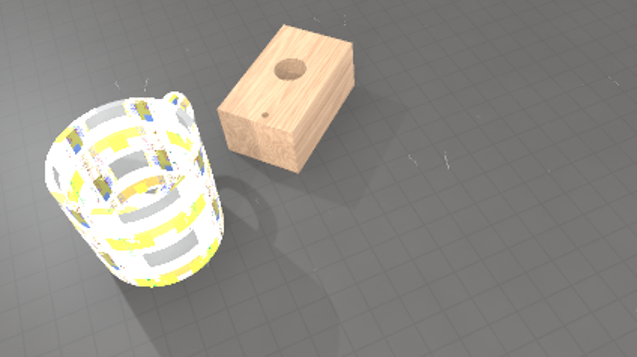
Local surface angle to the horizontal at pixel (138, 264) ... 88 degrees
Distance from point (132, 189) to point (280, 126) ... 12.2 centimeters
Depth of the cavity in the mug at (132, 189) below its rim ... 8.8 centimeters
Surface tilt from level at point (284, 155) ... 90 degrees
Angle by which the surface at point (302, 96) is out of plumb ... 89 degrees
